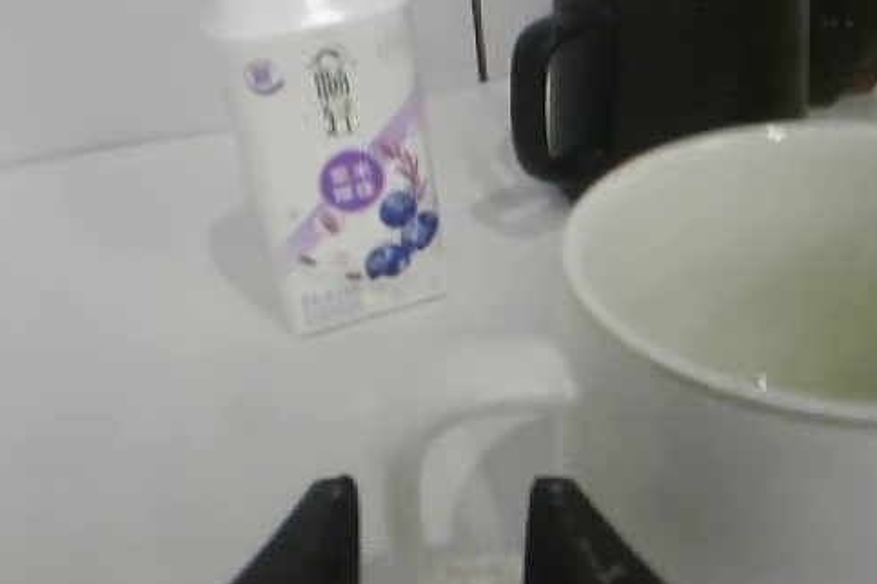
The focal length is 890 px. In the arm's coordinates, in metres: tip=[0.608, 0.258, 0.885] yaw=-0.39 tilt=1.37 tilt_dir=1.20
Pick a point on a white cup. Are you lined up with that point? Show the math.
White cup: pixel (781, 499)
Going straight down, the gripper lands: below the picture
Gap right in the picture ≈ 0.041 m
Gap up in the picture ≈ -0.009 m (measured in the arm's xy plane; from this camera angle, the point appears above the landing spot)
Picture right, in the arm's axes = (cos(yaw), sin(yaw)) = (cos(-0.39), sin(-0.39)) = (0.925, -0.380)
Picture up, in the arm's axes = (-sin(yaw), cos(yaw)) = (0.380, 0.925)
Move = gap right · picture right + gap up · picture up = 0.041 · (0.925, -0.380) + (-0.009) · (0.380, 0.925) = (0.035, -0.024) m
Goal = tip + move = (0.608, 0.258) + (0.035, -0.024) = (0.643, 0.234) m
Length of the move = √(0.035² + (-0.024)²) = 0.042 m
Lined up (within 0.02 m)? 0.042 ≥ 0.02, so no
